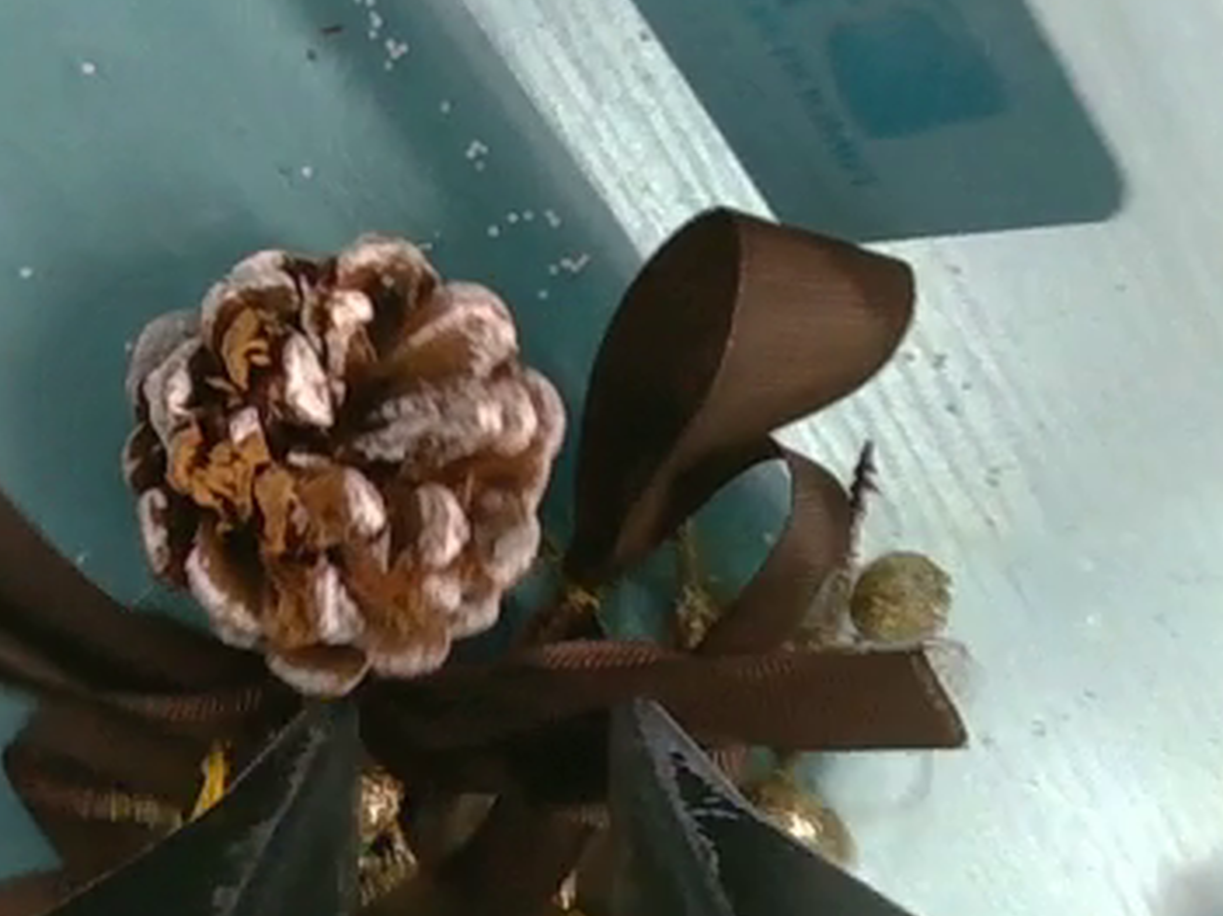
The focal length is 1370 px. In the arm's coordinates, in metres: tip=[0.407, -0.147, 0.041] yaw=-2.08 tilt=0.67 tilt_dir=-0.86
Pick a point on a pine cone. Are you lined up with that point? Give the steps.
Pine cone: at (343, 444)
Where the gripper would land if lowered straight down: (481, 727)
Gap right in the image ≈ -0.015 m
Gap up in the image ≈ 0.034 m
Image right, in the arm's axes = (cos(yaw), sin(yaw)) = (cos(-2.08), sin(-2.08)) = (-0.487, -0.873)
Image up, in the arm's axes = (-sin(yaw), cos(yaw)) = (0.873, -0.487)
Move = gap right · image right + gap up · image up = -0.015 · (-0.487, -0.873) + 0.034 · (0.873, -0.487) = (0.037, -0.003) m
Goal = tip + move = (0.407, -0.147) + (0.037, -0.003) = (0.444, -0.150) m
Length of the move = √(0.037² + (-0.003)²) = 0.037 m
Lined up (within 0.02 m)? 0.037 ≥ 0.02, so no
